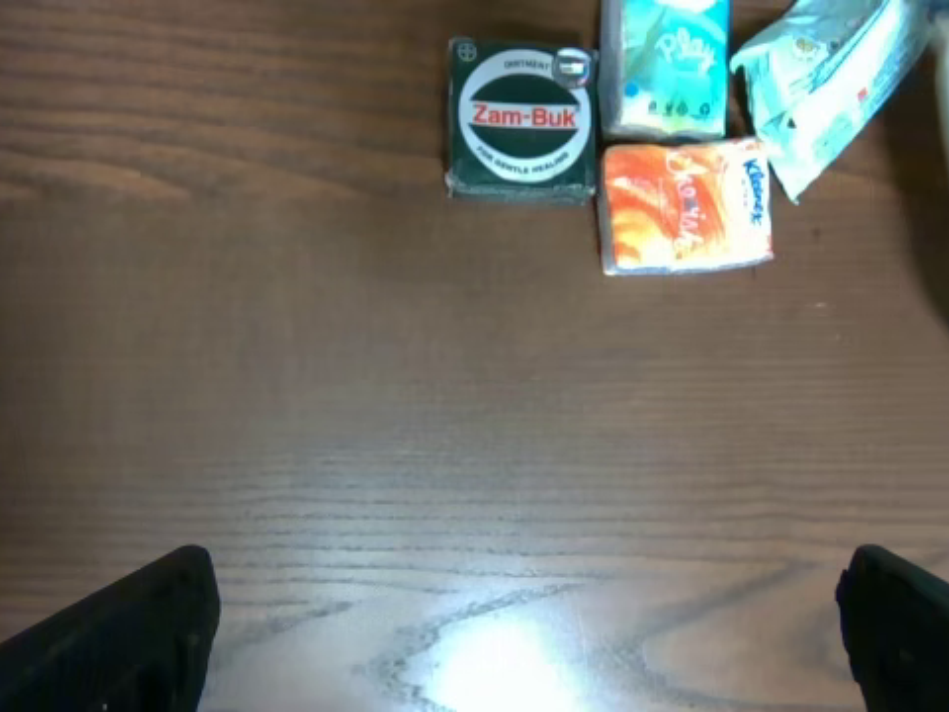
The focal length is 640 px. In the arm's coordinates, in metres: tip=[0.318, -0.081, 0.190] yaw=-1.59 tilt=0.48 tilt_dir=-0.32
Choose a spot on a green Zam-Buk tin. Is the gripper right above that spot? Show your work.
Green Zam-Buk tin: pixel (522, 101)
Spot straight below the gripper: (455, 430)
Error right in the picture ≈ 0.025 m
Error up in the picture ≈ 0.141 m
Picture right, in the arm's axes = (cos(yaw), sin(yaw)) = (cos(-1.59), sin(-1.59)) = (-0.019, -1.000)
Picture up, in the arm's axes = (-sin(yaw), cos(yaw)) = (1.000, -0.019)
Move = error right × picture right + error up × picture up = 0.025 × (-0.019, -1.000) + 0.141 × (1.000, -0.019) = (0.141, -0.028) m
Goal = tip + move = (0.318, -0.081) + (0.141, -0.028) = (0.459, -0.109) m
Length of the move = √(0.141² + (-0.028)²) = 0.144 m
Lined up (within 0.02 m)? 0.144 ≥ 0.02, so no
